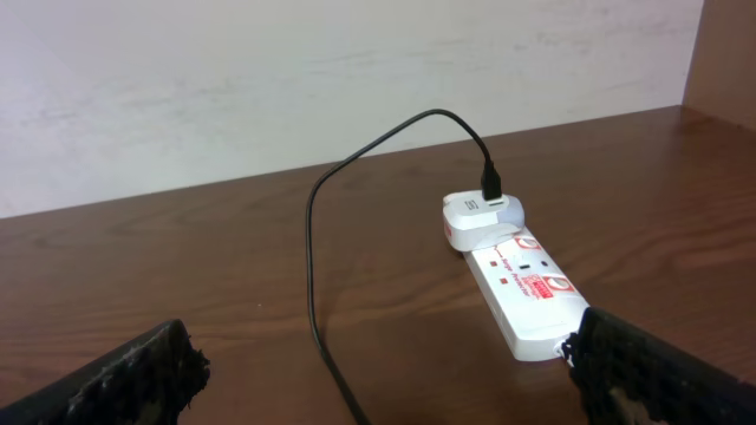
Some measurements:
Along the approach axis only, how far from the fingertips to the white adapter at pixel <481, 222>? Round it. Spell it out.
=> twenty-three centimetres
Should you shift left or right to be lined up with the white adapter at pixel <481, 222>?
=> right
